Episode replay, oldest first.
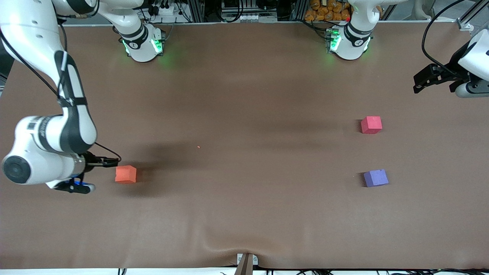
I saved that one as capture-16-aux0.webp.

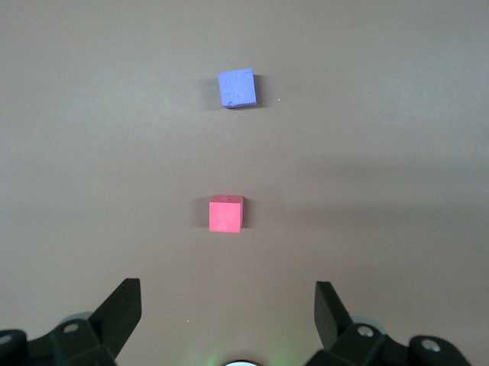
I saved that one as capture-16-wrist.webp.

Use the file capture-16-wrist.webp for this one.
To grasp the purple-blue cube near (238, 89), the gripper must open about 6.4 centimeters.
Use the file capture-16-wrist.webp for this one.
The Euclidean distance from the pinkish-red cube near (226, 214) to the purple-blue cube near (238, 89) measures 23.1 centimeters.
